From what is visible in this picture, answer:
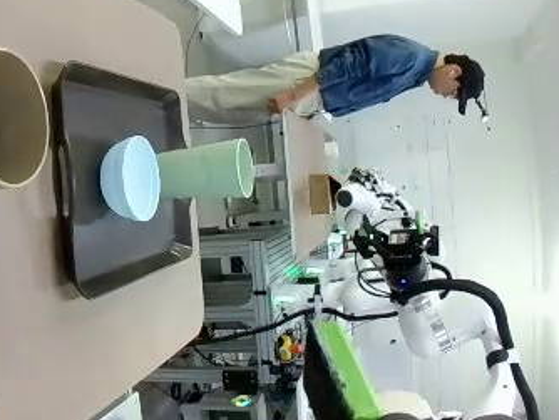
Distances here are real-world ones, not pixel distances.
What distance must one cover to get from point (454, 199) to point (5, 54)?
5263mm

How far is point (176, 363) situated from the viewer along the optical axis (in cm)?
272.1

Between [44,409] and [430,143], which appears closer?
[44,409]

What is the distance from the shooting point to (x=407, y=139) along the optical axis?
5.340m

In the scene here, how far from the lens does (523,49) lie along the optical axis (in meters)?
5.031

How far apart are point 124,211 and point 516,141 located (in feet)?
16.552

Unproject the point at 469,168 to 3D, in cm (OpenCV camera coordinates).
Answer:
(170.8, -34.6, 526.8)

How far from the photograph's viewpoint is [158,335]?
3.077 feet

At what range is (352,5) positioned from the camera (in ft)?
14.231

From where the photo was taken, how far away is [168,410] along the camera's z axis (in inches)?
125.69

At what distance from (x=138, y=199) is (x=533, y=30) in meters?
4.831

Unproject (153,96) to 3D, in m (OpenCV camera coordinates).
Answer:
(-0.201, -0.182, 0.947)

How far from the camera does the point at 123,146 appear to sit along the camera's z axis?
73.7cm

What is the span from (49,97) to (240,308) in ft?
6.220

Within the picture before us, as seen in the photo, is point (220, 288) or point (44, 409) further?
point (220, 288)

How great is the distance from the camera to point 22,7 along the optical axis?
0.614 metres

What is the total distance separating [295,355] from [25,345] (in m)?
2.165

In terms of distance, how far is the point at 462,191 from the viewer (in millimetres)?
5292

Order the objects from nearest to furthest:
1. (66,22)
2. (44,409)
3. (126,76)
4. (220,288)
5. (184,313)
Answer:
1. (44,409)
2. (66,22)
3. (126,76)
4. (184,313)
5. (220,288)

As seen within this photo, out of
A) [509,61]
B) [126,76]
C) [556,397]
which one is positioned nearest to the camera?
[126,76]

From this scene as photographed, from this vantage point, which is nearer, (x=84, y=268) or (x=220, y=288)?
(x=84, y=268)

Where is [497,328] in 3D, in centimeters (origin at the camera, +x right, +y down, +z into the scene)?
(40.4, 22.1, 106.0)

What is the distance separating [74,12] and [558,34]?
14.143 feet
